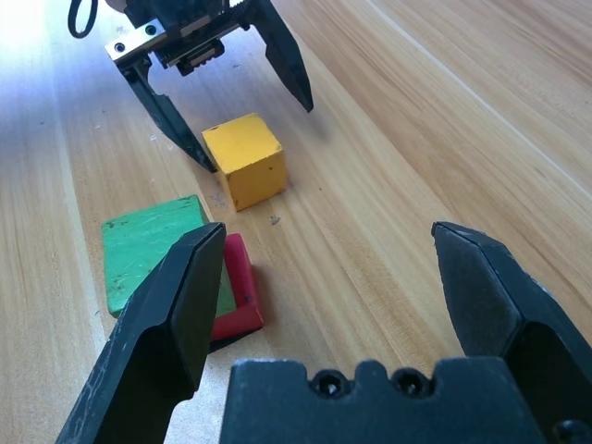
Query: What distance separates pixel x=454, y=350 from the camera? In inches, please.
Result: about 7.5 in
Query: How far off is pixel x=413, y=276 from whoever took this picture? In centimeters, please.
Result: about 21.4 cm
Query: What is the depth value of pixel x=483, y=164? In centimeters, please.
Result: about 25.6 cm
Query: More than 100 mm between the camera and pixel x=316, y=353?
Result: yes
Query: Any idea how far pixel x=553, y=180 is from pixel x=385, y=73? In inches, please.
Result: about 6.2 in
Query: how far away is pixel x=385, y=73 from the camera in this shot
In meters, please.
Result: about 0.314 m
